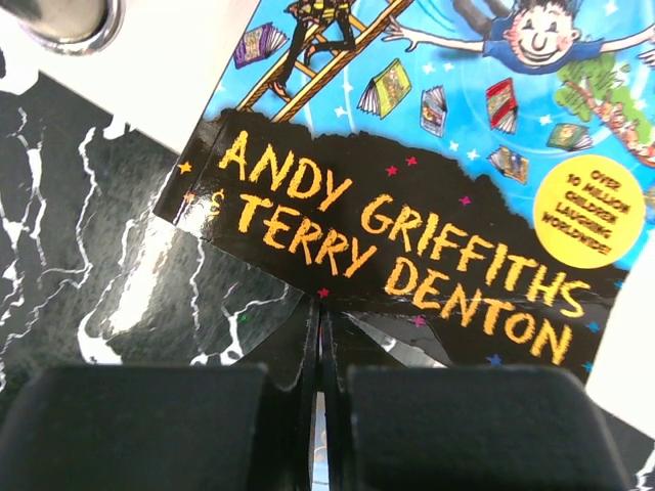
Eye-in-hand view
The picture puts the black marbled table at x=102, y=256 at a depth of 18.7 centimeters.
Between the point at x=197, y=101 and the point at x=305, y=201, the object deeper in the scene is the point at x=197, y=101.
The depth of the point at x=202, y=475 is 3.5 centimeters.
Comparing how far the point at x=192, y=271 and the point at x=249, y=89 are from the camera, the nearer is the point at x=249, y=89.
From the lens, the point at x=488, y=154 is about 12.0 centimeters away.
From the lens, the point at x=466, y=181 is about 12.1 centimeters away.
